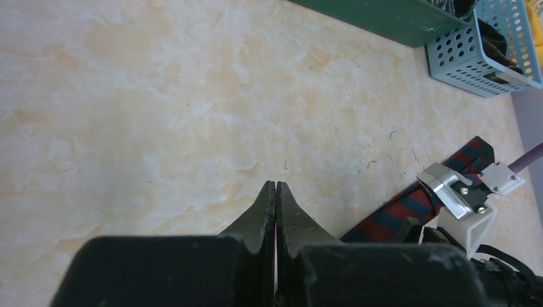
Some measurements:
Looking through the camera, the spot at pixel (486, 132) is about 53 cm away.
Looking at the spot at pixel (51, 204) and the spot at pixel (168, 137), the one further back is the spot at pixel (168, 137).
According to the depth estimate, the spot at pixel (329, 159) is 33 cm from the camera.
